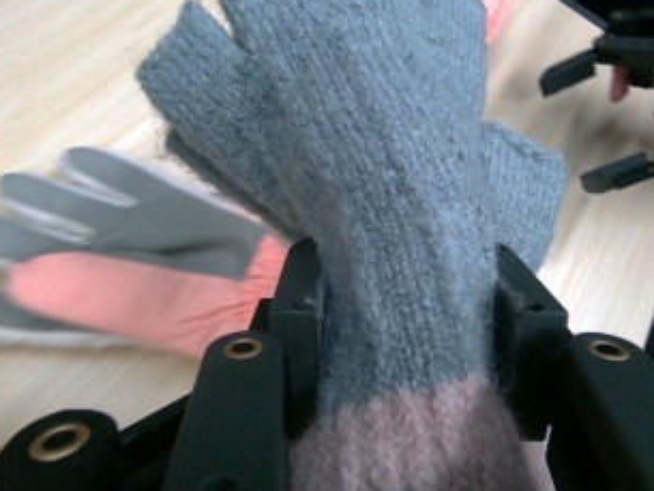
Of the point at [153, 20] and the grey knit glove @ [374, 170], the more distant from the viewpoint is the point at [153, 20].
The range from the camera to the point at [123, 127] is 306 millimetres.
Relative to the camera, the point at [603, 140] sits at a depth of 379 millimetres.
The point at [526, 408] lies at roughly 77 millimetres from the camera.
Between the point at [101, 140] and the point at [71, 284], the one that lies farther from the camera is the point at [101, 140].
